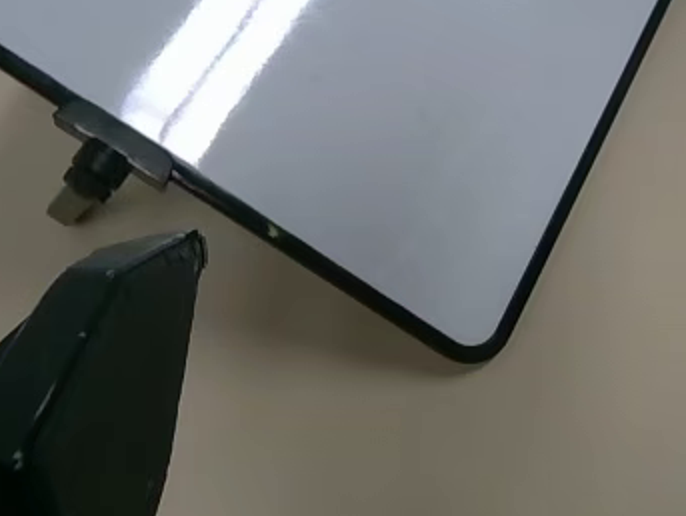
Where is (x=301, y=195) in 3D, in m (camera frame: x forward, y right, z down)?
(0.210, -0.011, -0.017)

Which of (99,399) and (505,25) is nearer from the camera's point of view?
(99,399)

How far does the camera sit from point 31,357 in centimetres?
6.9

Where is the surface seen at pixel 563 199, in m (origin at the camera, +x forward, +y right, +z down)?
(0.233, 0.067, -0.018)

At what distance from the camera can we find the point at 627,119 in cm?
24.5

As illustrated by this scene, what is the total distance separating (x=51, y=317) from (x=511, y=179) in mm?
176

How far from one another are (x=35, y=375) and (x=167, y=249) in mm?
28

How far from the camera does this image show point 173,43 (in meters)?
0.203

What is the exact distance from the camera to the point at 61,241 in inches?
10.80

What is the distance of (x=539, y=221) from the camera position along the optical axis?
23.0 centimetres

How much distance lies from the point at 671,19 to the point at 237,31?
15.1cm

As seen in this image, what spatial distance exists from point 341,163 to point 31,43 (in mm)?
83

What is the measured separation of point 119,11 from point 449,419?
13.8 cm

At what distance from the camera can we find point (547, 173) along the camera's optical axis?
233 millimetres

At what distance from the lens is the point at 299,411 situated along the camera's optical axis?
0.230 metres

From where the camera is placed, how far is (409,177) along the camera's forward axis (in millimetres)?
221

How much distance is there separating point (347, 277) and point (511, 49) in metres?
0.089

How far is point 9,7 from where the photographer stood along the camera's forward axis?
0.626ft

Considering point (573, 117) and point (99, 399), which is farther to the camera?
point (573, 117)

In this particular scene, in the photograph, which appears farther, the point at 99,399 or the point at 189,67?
the point at 189,67

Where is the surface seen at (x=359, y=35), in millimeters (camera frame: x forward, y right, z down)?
(221, 5, -64)
